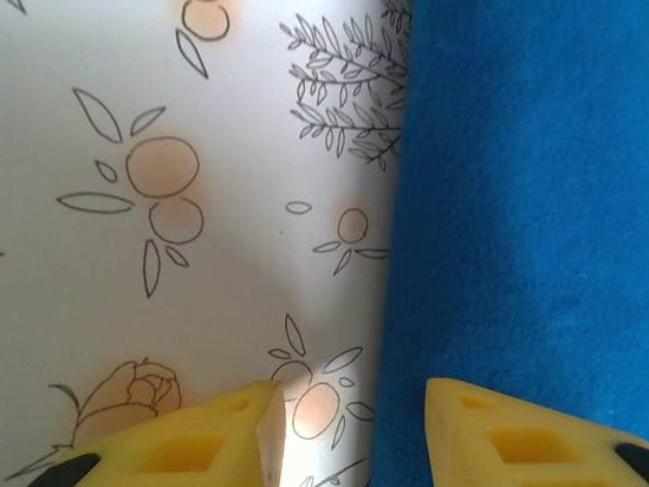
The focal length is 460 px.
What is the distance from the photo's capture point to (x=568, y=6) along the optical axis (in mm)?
109

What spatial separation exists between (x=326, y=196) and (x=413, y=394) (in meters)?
0.050

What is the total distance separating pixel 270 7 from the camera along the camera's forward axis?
94mm

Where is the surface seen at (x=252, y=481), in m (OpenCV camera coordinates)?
(-0.011, 0.035, 0.069)

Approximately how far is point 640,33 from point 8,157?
5.92 inches

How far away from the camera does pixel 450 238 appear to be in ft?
0.343

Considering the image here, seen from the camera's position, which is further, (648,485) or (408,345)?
(408,345)

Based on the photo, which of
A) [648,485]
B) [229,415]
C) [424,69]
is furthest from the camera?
[424,69]

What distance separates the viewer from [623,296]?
121 mm

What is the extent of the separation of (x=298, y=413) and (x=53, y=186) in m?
0.065

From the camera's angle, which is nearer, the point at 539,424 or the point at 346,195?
the point at 539,424

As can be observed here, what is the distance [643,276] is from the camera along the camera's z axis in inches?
4.88

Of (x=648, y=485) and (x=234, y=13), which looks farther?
(x=234, y=13)

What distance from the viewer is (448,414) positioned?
0.075 m

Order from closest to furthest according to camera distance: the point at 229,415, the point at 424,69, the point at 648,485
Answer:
1. the point at 648,485
2. the point at 229,415
3. the point at 424,69

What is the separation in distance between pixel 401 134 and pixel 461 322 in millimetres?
48

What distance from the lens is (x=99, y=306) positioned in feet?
0.265

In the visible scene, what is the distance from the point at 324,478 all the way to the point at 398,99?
0.299ft

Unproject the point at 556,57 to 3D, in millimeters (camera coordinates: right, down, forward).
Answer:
(57, -46, 108)

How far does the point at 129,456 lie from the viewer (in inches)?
2.58

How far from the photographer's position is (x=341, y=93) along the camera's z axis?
4.06 inches

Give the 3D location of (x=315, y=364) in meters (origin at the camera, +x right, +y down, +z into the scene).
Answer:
(-0.002, 0.027, 0.103)

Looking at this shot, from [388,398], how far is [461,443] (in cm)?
4.2
